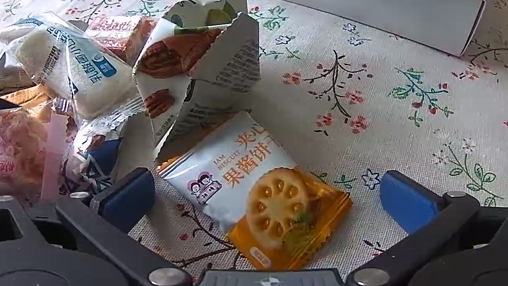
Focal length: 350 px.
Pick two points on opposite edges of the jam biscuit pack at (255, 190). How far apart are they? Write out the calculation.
Physical span: about 4.1 cm
Edge pixels: (220, 227), (289, 156)
Span in the image = sqrt((289 - 220)^2 + (227 - 156)^2) = 99 px
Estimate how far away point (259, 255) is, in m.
0.124
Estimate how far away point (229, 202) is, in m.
0.133
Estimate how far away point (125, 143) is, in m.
0.165
